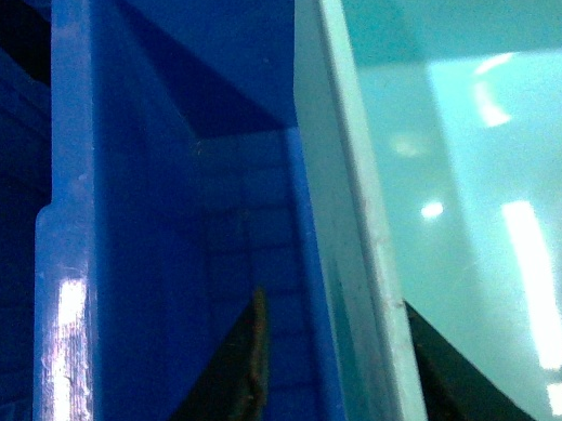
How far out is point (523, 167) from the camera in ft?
0.577

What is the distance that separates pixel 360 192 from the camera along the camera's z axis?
71mm

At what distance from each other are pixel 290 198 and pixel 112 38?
0.547ft

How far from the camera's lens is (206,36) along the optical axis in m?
0.218

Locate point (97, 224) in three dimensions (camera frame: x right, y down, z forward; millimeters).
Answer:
(-64, 5, 153)

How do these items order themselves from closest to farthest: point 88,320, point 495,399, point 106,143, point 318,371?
point 495,399 → point 88,320 → point 106,143 → point 318,371

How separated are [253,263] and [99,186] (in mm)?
173

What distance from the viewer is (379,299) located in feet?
0.230

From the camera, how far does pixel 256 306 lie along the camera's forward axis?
90 millimetres

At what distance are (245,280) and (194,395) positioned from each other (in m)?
0.242

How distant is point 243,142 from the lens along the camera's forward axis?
1.110 feet

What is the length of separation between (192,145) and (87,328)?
19.6 cm

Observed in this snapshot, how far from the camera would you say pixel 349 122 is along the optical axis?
0.234ft

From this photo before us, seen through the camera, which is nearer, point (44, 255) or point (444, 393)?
point (444, 393)

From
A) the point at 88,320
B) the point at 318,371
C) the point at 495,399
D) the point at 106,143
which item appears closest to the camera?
the point at 495,399

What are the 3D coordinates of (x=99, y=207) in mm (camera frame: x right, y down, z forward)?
(-65, -1, 156)

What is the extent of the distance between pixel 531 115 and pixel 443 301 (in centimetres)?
8.6

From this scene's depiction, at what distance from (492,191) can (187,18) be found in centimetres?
15.6

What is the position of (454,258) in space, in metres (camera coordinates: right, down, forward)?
(0.068, 0.019, 0.170)

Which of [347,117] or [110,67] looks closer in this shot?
[347,117]

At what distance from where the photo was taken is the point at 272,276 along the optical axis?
312 mm

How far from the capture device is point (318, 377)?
0.930ft

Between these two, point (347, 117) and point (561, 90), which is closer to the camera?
point (347, 117)
